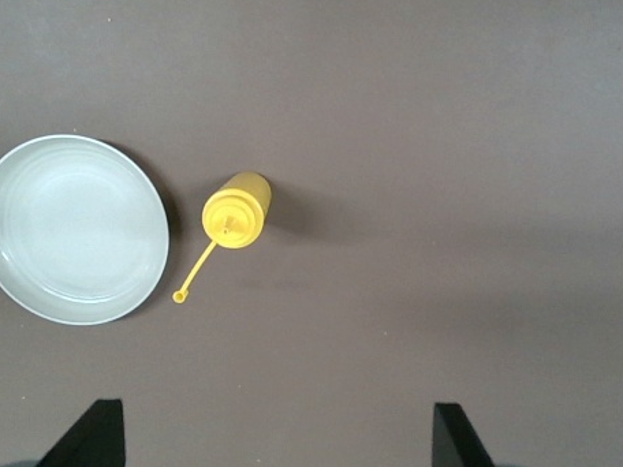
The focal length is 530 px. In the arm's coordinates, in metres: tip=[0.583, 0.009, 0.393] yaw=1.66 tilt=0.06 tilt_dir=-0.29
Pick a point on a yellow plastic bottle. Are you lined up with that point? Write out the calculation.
Yellow plastic bottle: pixel (234, 213)
Going straight down, the gripper lands at: (311, 215)
Error right in the image ≈ -0.055 m
Error up in the image ≈ 0.025 m
Image right, in the arm's axes = (cos(yaw), sin(yaw)) = (cos(1.66), sin(1.66)) = (-0.089, 0.996)
Image up, in the arm's axes = (-sin(yaw), cos(yaw)) = (-0.996, -0.089)
Move = error right × image right + error up × image up = -0.055 × (-0.089, 0.996) + 0.025 × (-0.996, -0.089) = (-0.020, -0.057) m
New position = tip + move = (0.583, 0.009) + (-0.020, -0.057) = (0.563, -0.048) m
Length of the move = √((-0.020)² + (-0.057)²) = 0.060 m
Lined up (within 0.02 m)? 0.060 ≥ 0.02, so no
